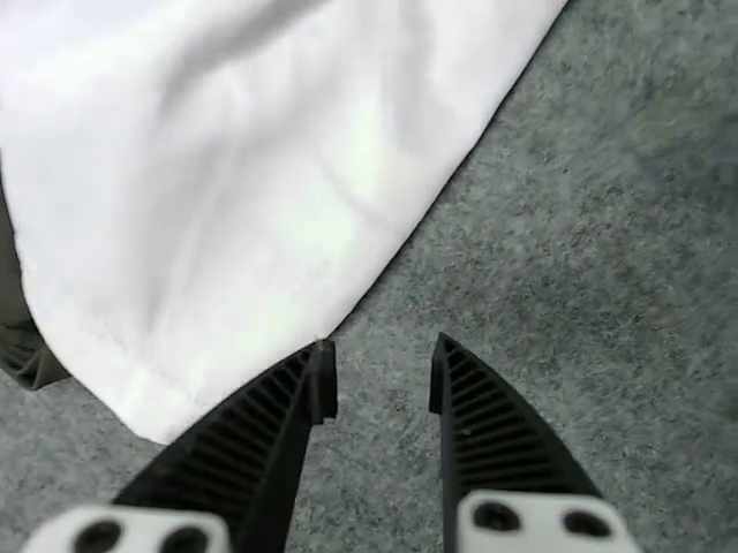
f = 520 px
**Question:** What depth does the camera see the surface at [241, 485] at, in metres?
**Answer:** It's about 0.084 m away.

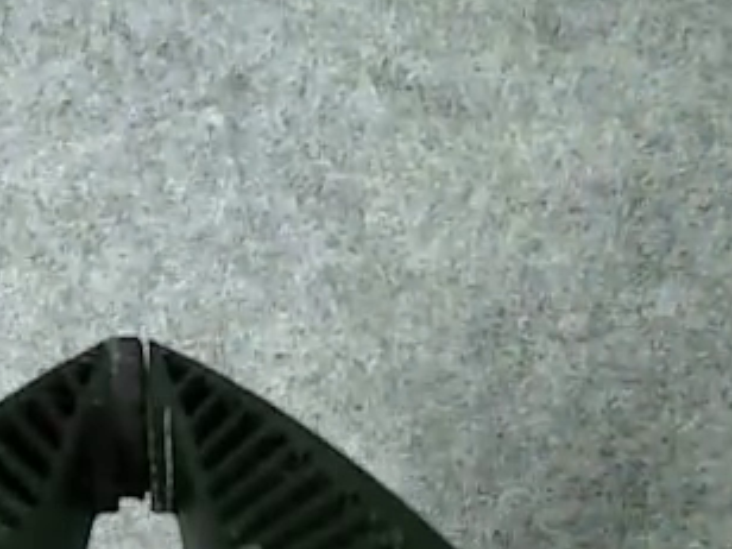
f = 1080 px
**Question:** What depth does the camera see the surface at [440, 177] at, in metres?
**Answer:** It's about 0.239 m away.

